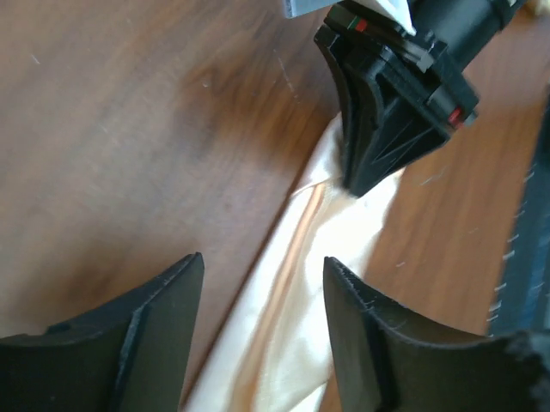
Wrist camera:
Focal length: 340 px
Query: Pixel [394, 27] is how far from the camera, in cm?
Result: 16.3 cm.
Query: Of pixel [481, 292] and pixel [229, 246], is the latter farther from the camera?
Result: No.
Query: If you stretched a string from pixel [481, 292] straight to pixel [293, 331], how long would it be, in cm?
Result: 25.8 cm.
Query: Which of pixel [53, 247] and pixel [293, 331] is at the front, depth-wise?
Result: Pixel [53, 247].
